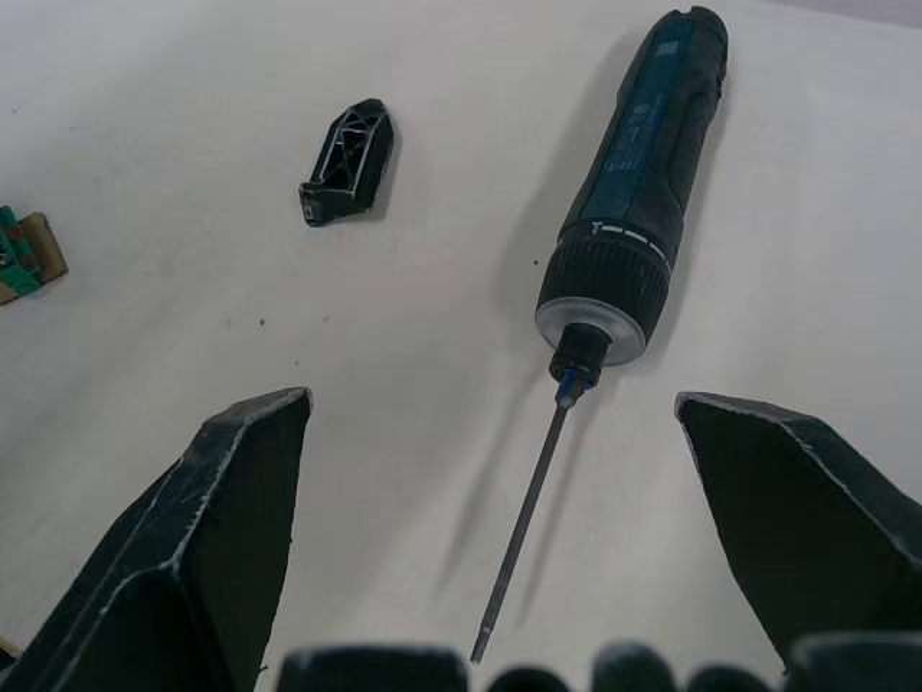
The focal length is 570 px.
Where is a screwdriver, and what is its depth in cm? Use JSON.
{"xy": [612, 260], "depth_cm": 16.8}
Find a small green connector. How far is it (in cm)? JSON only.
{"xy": [23, 273], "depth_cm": 21.6}
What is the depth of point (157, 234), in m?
0.231
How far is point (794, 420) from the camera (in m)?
0.074
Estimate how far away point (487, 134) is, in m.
0.248
